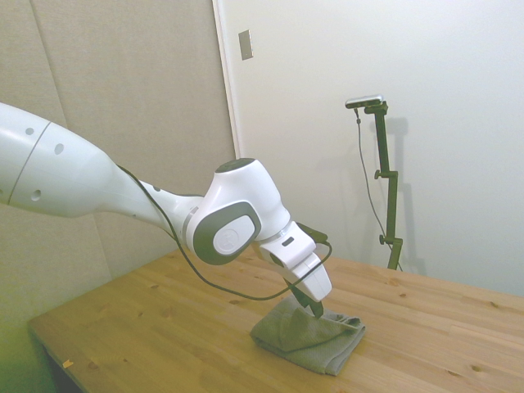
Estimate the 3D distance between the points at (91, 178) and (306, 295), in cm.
40.6
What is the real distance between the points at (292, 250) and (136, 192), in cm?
26.5
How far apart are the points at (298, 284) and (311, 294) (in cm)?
4.6
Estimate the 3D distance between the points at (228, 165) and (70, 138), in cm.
21.9
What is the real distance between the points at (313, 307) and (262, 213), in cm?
22.7
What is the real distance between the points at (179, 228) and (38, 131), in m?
0.24
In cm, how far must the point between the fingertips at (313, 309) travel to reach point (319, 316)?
2.6
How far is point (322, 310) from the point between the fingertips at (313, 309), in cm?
3.0
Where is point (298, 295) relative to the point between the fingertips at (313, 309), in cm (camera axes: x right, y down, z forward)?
-3.2, -3.0, -0.2
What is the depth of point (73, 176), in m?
0.36
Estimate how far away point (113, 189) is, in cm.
45.4
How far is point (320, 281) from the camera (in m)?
0.52
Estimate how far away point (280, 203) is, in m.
0.54
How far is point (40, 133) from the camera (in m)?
0.36
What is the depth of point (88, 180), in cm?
37.9
